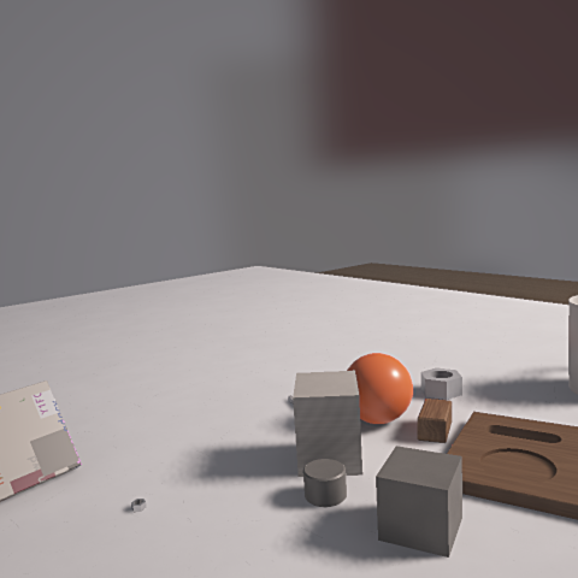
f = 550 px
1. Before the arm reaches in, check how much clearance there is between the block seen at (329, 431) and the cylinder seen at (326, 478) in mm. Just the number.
13
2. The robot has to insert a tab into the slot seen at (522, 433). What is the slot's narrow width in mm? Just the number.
19
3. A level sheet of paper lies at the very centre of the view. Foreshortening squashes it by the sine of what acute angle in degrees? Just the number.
10
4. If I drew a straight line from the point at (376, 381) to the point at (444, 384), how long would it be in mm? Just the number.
111
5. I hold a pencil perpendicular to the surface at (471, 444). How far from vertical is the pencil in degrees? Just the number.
0
